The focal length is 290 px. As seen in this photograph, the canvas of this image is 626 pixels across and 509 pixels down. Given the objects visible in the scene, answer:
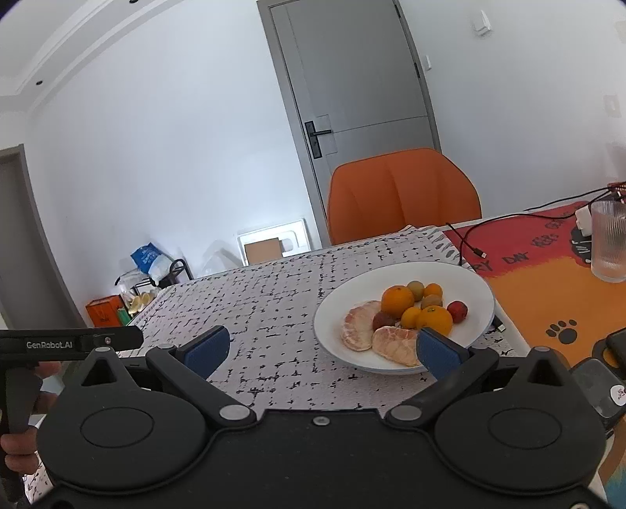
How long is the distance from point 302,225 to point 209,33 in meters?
1.496

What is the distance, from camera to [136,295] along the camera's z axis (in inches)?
77.40

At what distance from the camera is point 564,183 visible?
63.6 centimetres

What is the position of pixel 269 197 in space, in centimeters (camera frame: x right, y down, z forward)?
(-33.2, -38.9, 182.4)

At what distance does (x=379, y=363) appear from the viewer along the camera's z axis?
0.278m

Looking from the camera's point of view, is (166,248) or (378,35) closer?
(378,35)

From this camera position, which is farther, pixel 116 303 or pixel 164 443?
pixel 116 303

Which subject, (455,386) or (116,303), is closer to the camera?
(455,386)

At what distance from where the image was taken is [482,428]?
0.151ft

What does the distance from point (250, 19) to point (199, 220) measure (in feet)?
4.705

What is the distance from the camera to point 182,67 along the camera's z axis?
1486mm

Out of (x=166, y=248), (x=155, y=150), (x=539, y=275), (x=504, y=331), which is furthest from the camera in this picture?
(x=166, y=248)

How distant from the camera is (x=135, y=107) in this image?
1.575m

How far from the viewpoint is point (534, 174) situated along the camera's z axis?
79.6 cm

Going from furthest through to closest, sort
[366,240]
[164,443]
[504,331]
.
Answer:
[366,240], [504,331], [164,443]

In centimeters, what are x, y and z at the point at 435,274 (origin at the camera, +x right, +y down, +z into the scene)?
(15.2, 2.1, 36.8)

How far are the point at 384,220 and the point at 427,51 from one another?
4.005 ft

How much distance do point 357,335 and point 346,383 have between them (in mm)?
56

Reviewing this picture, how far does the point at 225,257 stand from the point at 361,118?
1.245 m

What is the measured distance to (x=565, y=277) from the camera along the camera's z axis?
0.313 m

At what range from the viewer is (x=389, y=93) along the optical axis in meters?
1.555

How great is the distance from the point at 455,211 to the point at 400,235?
1.054ft

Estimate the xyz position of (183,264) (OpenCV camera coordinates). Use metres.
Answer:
(-1.010, 0.041, 1.974)
